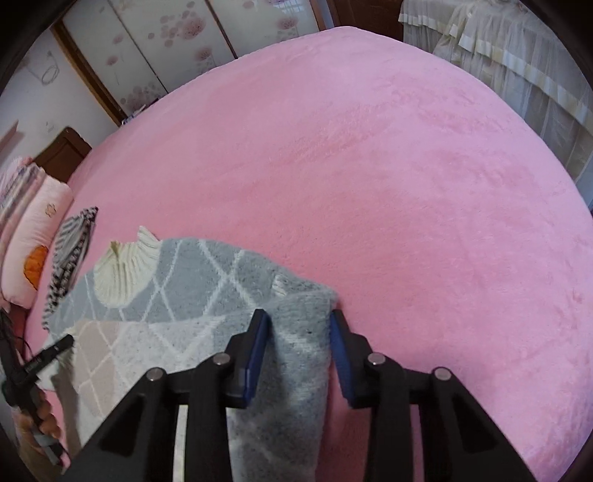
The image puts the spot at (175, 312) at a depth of 16.2 cm.
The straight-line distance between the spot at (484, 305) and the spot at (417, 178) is 10.9 cm.
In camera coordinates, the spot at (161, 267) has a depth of 18.9 cm.
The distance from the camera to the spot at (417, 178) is 15.6 cm.
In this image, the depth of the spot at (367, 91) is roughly 24.1 cm.
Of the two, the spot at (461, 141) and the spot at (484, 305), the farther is the spot at (461, 141).
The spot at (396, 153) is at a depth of 17.4 cm.
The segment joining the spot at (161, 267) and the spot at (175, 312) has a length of 5.4 cm.
